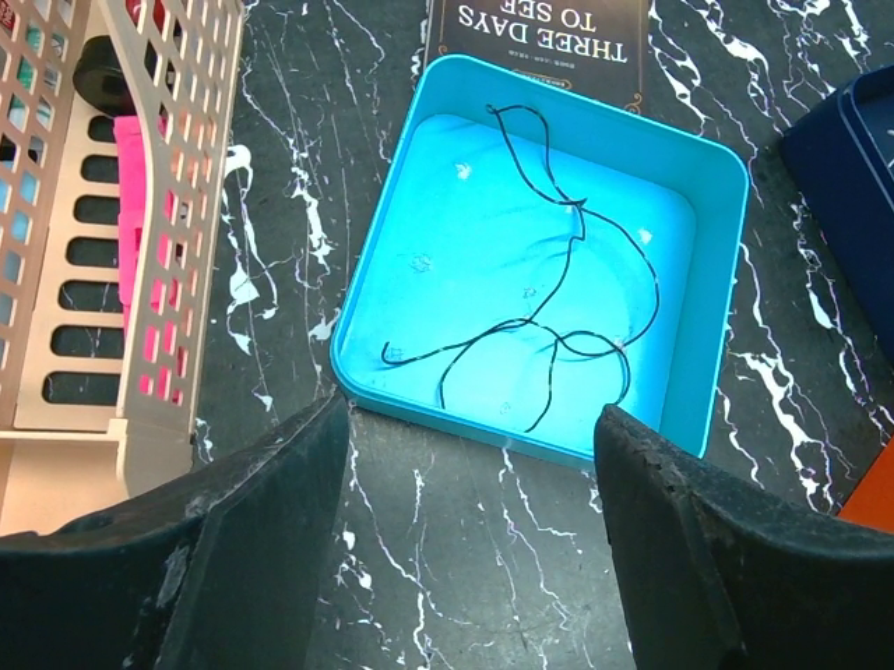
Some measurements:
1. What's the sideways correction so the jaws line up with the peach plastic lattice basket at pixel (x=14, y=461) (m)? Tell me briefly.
About 0.218 m to the left.
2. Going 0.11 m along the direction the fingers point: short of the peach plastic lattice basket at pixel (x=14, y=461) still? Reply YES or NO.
NO.
